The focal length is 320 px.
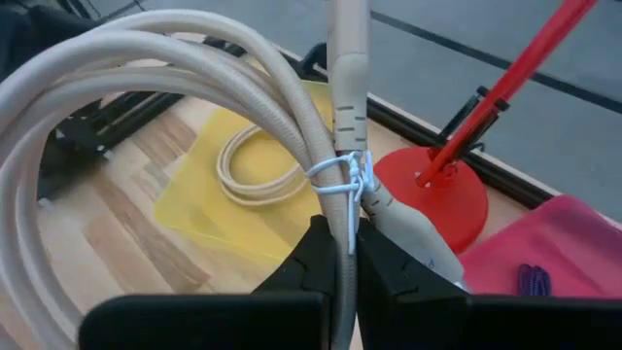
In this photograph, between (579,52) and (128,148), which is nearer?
(128,148)

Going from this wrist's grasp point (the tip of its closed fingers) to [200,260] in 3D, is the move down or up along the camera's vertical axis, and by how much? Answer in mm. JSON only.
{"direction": "down", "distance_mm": 86}

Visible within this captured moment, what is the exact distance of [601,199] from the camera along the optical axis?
4.152 ft

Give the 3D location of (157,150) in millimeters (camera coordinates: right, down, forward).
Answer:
(-247, -43, 502)

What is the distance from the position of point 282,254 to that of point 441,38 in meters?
2.02

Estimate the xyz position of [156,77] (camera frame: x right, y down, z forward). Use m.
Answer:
(-0.049, -0.031, 0.099)

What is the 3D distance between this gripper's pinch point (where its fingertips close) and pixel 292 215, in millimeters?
311

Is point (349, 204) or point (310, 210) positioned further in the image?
point (310, 210)

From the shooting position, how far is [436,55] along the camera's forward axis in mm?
1879

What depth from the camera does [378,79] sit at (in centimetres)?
182.2

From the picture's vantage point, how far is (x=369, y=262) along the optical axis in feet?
0.24

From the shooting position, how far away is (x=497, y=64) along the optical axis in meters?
1.79

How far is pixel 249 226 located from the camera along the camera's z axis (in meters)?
0.41

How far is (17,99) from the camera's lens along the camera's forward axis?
0.317ft

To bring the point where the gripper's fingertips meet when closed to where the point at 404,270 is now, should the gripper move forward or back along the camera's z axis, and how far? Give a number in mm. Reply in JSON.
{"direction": "back", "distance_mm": 41}

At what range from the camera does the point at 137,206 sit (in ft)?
1.47

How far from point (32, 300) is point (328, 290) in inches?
5.03

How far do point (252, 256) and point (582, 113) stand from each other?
181.6cm

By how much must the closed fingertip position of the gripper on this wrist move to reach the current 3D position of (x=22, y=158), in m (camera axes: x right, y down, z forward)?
(-0.115, -0.025, 0.004)

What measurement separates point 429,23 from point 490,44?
407 millimetres

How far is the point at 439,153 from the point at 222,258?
0.28 meters

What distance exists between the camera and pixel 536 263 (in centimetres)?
35.1

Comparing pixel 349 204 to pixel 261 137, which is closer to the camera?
pixel 349 204

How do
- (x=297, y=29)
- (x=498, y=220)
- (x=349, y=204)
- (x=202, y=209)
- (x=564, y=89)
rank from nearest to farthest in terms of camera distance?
(x=349, y=204)
(x=498, y=220)
(x=202, y=209)
(x=564, y=89)
(x=297, y=29)

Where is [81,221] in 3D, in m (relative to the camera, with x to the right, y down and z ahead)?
(-0.330, 0.063, 0.446)

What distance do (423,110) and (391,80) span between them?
0.29 m

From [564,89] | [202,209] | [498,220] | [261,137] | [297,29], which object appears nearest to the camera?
[498,220]
